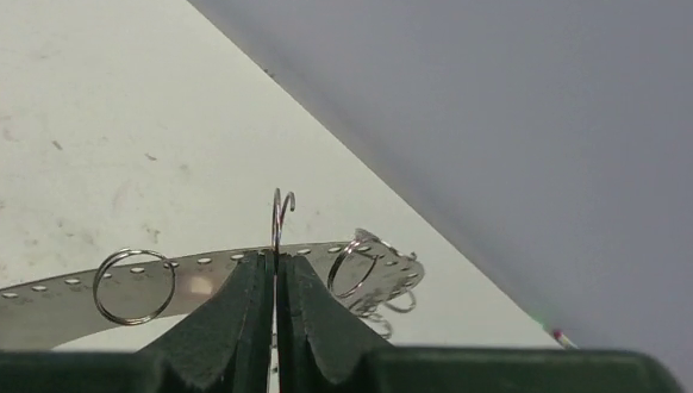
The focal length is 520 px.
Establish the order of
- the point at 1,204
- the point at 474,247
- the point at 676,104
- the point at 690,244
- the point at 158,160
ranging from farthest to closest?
the point at 474,247, the point at 690,244, the point at 676,104, the point at 158,160, the point at 1,204

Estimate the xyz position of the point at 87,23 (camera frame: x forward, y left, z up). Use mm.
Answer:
(586, 311, 209)

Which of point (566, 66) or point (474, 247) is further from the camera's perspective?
point (474, 247)

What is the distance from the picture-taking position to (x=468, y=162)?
739mm

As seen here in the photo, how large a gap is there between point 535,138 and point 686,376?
0.395 meters

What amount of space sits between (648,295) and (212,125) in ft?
1.993

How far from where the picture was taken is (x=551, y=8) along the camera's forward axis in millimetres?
612

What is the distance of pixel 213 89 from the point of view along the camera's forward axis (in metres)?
0.655

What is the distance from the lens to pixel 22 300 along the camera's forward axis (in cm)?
14.2

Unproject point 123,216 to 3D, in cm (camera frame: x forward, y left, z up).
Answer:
(45.5, 20.6, -1.8)

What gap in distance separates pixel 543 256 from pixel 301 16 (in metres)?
0.481

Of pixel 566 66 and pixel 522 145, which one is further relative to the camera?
pixel 522 145

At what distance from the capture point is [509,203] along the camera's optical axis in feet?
2.435

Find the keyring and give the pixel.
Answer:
(97, 289)

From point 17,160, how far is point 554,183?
24.58 inches

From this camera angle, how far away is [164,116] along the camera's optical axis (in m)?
0.570

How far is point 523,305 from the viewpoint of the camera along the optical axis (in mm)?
793

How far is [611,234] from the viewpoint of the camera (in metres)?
0.706
